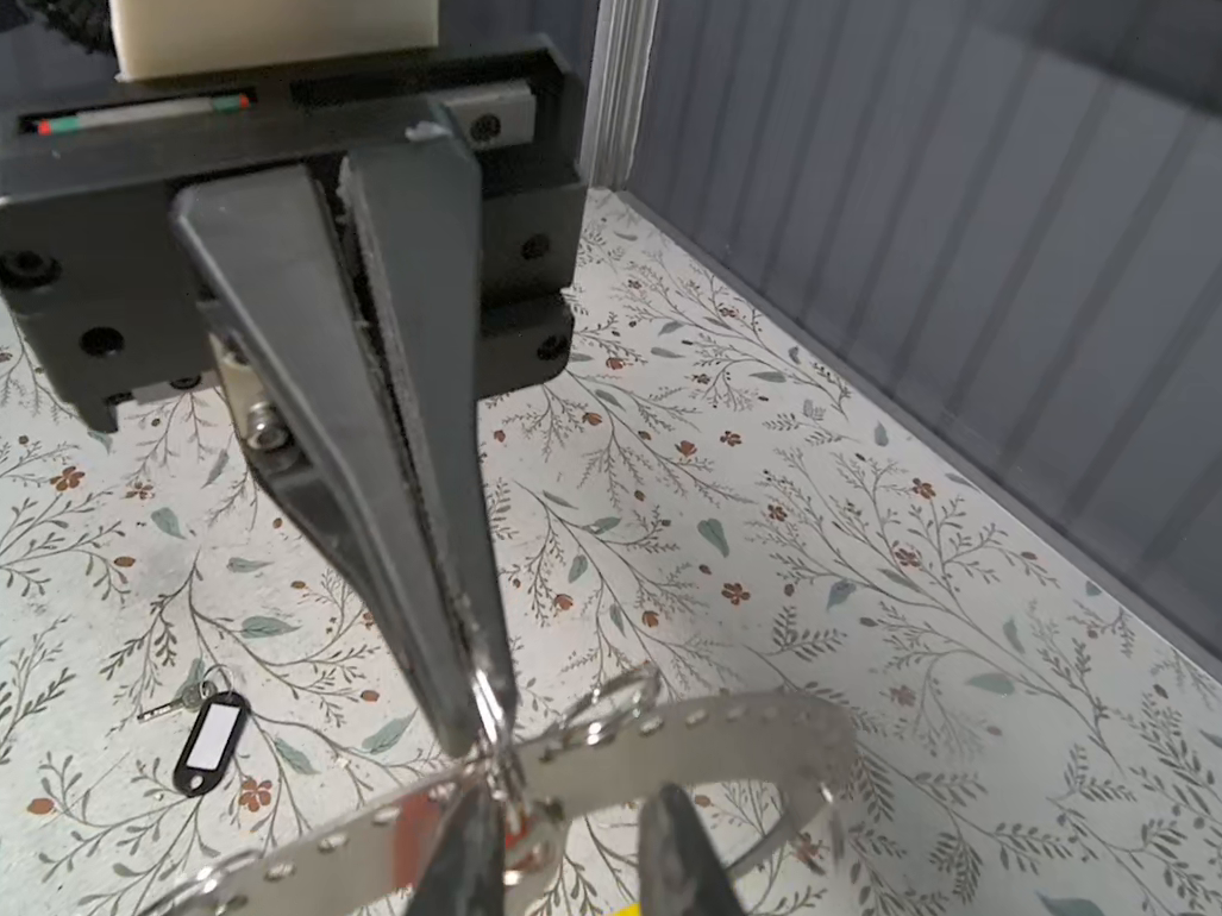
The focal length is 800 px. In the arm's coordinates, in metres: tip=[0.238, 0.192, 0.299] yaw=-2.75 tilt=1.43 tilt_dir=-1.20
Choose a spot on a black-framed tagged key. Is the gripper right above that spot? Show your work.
Black-framed tagged key: at (219, 722)
Spot straight below the gripper: below the image
Error right in the image: about -0.131 m
Error up in the image: about 0.186 m
Image right, in the arm's axes = (cos(yaw), sin(yaw)) = (cos(-2.75), sin(-2.75)) = (-0.924, -0.382)
Image up, in the arm's axes = (-sin(yaw), cos(yaw)) = (0.382, -0.924)
Move = error right * image right + error up * image up = -0.131 * (-0.924, -0.382) + 0.186 * (0.382, -0.924) = (0.192, -0.122) m
New position = tip + move = (0.238, 0.192) + (0.192, -0.122) = (0.430, 0.070) m
Distance to move = sqrt(0.192^2 + (-0.122)^2) = 0.227 m
Lined up (within 0.02 m)? 0.227 >= 0.02, so no
